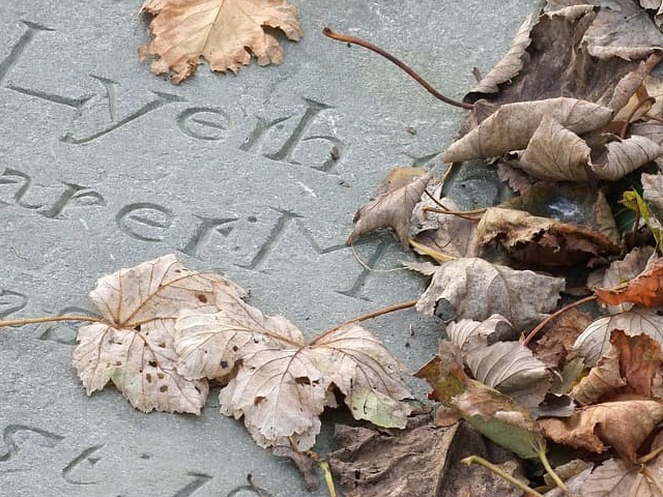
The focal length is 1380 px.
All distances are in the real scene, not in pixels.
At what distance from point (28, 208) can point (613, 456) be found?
1.05m

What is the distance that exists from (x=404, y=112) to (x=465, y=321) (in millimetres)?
563

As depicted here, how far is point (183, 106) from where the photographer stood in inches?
101

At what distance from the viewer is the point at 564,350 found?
219 cm

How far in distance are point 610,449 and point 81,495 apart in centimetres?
77

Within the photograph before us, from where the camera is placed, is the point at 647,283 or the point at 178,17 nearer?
the point at 647,283

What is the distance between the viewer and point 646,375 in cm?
207

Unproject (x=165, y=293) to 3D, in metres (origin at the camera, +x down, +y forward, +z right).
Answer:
(0.07, 2.24, -0.27)

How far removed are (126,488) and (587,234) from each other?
0.86 meters

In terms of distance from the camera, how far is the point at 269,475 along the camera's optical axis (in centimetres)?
208

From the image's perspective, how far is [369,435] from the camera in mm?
2099

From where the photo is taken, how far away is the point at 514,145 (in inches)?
97.0

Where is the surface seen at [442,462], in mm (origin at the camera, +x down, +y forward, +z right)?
(311, 2052, 161)

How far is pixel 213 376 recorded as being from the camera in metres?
2.15

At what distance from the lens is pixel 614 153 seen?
2.37 m

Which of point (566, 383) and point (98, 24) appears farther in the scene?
point (98, 24)

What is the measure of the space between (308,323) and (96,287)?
351 millimetres

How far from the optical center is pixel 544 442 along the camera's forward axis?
206 centimetres

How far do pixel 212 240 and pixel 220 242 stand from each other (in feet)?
0.04

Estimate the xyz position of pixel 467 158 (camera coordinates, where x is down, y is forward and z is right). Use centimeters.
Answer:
(-16, 251, 24)

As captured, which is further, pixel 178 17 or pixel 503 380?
pixel 178 17
